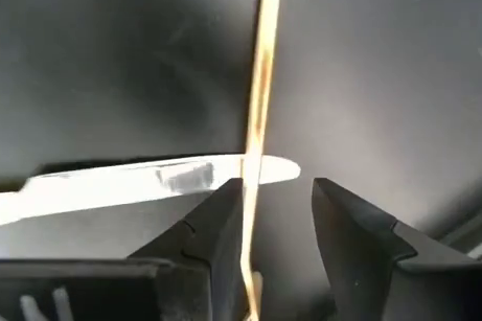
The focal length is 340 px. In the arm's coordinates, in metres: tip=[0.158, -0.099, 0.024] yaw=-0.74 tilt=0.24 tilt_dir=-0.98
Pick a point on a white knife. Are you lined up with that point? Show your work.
White knife: pixel (118, 184)
Where the gripper would land: (260, 149)
Gap right in the picture ~ -0.056 m
Gap up in the picture ~ -0.009 m
Picture right, in the arm's axes = (cos(yaw), sin(yaw)) = (cos(-0.74), sin(-0.74)) = (0.738, -0.674)
Picture up, in the arm's axes = (-sin(yaw), cos(yaw)) = (0.674, 0.738)
Move = gap right * picture right + gap up * picture up = -0.056 * (0.738, -0.674) + (-0.009) * (0.674, 0.738) = (-0.047, 0.031) m
Target = tip + move = (0.158, -0.099) + (-0.047, 0.031) = (0.111, -0.068) m
Distance to move = sqrt((-0.047)**2 + 0.031**2) = 0.056 m
Lined up (within 0.02 m)? 0.056 >= 0.02, so no
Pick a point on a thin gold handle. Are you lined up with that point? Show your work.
Thin gold handle: pixel (265, 69)
Where the gripper would land: (260, 149)
Gap right in the picture ~ 0.001 m
Gap up in the picture ~ 0.032 m
Picture right, in the arm's axes = (cos(yaw), sin(yaw)) = (cos(-0.74), sin(-0.74)) = (0.738, -0.674)
Picture up, in the arm's axes = (-sin(yaw), cos(yaw)) = (0.674, 0.738)
Move = gap right * picture right + gap up * picture up = 0.001 * (0.738, -0.674) + 0.032 * (0.674, 0.738) = (0.022, 0.023) m
Target = tip + move = (0.158, -0.099) + (0.022, 0.023) = (0.180, -0.076) m
Distance to move = sqrt(0.022**2 + 0.023**2) = 0.032 m
Lined up (within 0.02 m)? 0.032 >= 0.02, so no
